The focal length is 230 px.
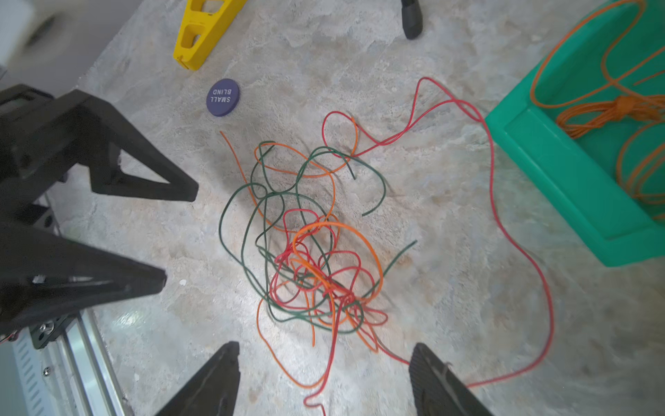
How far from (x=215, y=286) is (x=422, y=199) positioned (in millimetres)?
233

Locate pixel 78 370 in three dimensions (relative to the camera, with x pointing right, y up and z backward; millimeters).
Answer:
(-307, -176, -291)

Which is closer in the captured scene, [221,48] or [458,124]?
[458,124]

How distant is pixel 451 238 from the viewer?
20.2cm

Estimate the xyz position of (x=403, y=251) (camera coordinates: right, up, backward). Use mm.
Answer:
(74, -26, -211)

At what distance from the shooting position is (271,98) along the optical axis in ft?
0.939

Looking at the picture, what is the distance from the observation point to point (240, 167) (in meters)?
0.276

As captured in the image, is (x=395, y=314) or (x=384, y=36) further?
(x=384, y=36)

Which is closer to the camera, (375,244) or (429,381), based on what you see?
(429,381)

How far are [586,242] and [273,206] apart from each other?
0.829ft

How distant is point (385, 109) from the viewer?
0.790 ft

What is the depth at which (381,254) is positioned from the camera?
0.709ft

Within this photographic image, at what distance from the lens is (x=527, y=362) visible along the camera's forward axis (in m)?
0.173

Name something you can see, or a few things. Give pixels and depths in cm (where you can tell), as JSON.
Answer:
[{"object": "long red strand", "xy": [513, 239]}, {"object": "yellow wedge", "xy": [201, 32], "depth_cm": 33.6}, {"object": "purple disc", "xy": [222, 97], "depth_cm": 30.5}, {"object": "green bin", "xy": [561, 172], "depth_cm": 15.4}]

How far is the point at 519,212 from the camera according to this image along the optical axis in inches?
7.52

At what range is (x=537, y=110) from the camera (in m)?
0.157

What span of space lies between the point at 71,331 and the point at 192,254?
0.204 meters

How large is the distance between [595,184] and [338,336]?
8.16 inches
